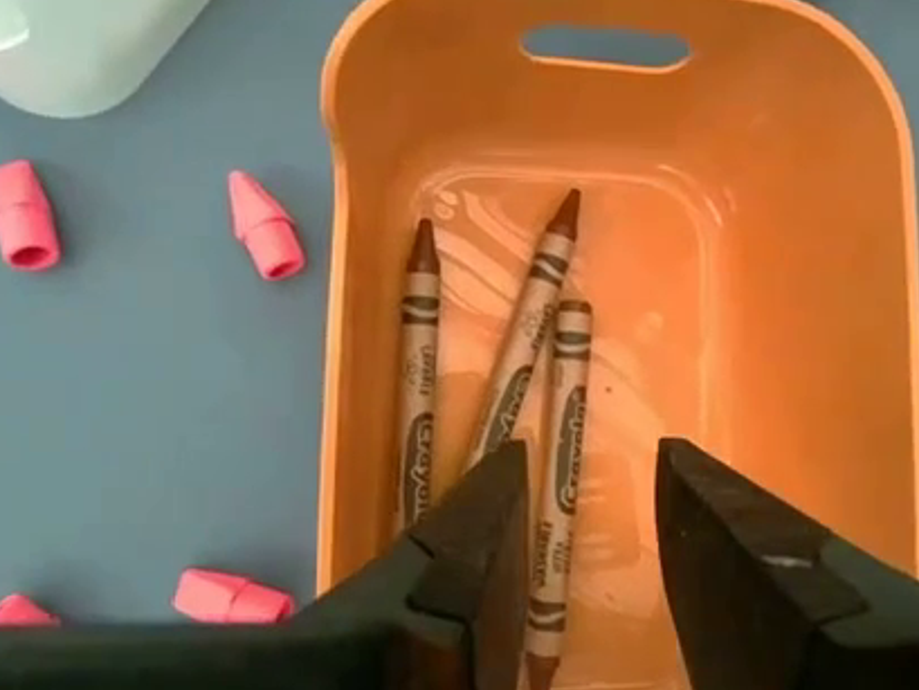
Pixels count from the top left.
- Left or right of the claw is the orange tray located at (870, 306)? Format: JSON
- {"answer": "right"}
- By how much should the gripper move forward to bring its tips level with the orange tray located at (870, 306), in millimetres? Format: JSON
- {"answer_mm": 35}
